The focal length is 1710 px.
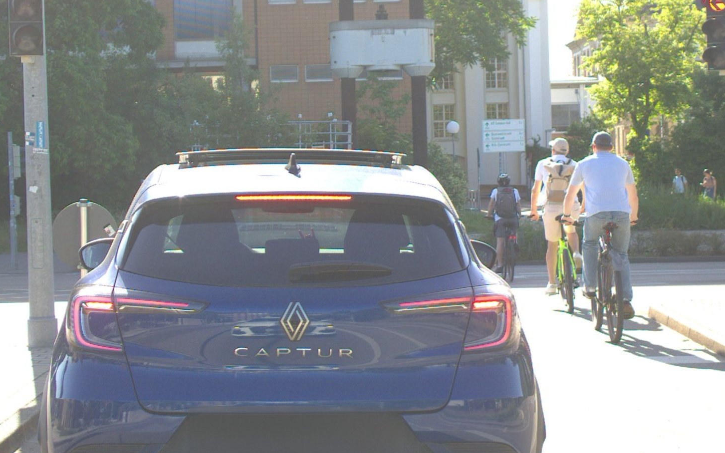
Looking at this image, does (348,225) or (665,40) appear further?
(665,40)

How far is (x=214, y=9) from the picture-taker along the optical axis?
79.3 meters

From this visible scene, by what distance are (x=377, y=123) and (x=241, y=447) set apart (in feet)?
191

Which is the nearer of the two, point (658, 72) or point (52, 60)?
point (52, 60)

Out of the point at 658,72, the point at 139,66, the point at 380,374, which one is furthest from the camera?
the point at 658,72

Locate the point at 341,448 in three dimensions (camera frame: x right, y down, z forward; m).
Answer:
(-0.07, 0.72, 5.57)

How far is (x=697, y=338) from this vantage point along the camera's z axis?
50.6 ft

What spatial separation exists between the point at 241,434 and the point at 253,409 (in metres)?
0.09

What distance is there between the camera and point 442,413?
18.6 feet

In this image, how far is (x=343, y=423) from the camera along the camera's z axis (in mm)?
5615

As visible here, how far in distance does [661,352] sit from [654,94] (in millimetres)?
63346

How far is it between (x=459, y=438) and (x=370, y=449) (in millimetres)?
309

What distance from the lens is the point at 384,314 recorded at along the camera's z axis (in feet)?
18.5

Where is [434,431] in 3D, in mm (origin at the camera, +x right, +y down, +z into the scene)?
(237, 670, 5633)

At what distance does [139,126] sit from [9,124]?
5152mm

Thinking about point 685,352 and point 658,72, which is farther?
point 658,72

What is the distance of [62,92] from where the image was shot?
5239cm

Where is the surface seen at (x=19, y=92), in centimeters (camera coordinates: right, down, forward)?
(-1041, -406, 5183)

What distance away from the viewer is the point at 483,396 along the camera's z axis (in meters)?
5.75

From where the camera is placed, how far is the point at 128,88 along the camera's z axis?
6305cm

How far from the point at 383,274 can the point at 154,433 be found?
92 cm

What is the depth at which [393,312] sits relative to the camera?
5.69 meters

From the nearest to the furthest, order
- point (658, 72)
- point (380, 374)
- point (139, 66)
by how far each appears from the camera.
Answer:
1. point (380, 374)
2. point (139, 66)
3. point (658, 72)
